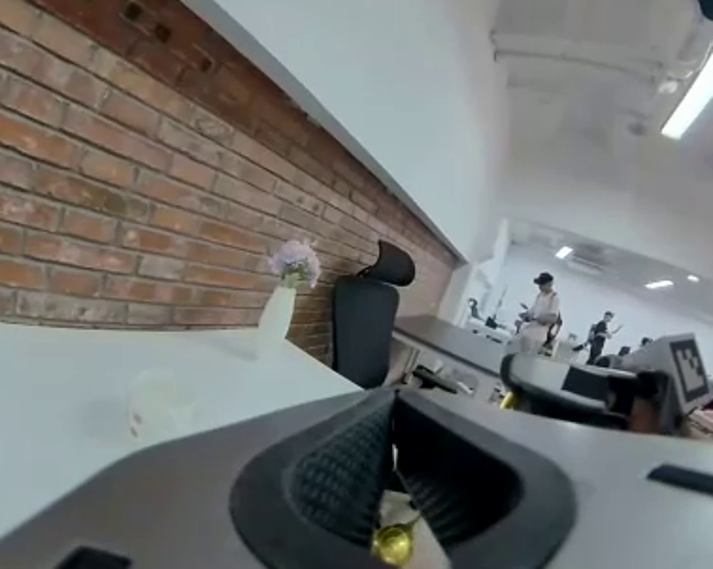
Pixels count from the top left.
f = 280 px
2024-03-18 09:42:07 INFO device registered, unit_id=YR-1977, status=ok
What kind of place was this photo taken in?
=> An office-like indoor room
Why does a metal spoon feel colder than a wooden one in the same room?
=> Metal conducts heat away from your hand faster than wood does.
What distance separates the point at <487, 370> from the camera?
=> 153.8 cm
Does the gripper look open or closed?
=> It looks partly open
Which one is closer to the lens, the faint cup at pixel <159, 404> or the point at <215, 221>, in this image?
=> The faint cup at pixel <159, 404>
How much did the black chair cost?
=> I can't tell the chair's price from a photo.
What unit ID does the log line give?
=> The unit ID in the log line is YR-1977.
